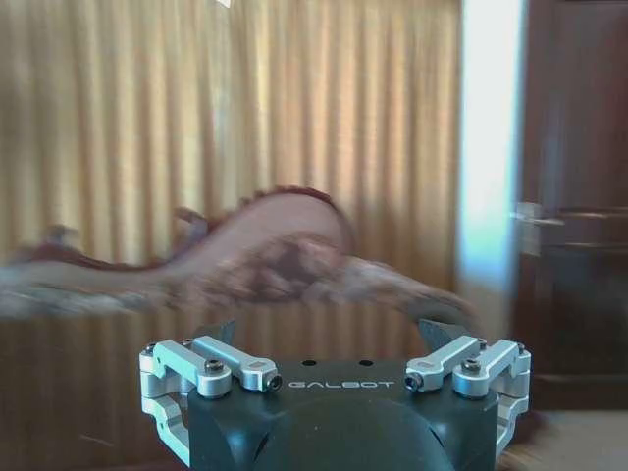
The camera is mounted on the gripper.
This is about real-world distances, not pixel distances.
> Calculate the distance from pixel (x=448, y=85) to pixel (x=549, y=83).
~1.01 m.
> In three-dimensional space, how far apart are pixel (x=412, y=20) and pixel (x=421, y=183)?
~1.09 m.
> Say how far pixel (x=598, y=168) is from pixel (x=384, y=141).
~1.22 m.
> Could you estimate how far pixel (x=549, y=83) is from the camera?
~1.69 m.
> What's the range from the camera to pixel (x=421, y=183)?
~2.65 m.
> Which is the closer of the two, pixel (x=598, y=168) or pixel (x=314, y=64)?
Pixel (x=598, y=168).
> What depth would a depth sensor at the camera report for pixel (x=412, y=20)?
~2.54 m.
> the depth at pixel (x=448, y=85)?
~2.62 m.
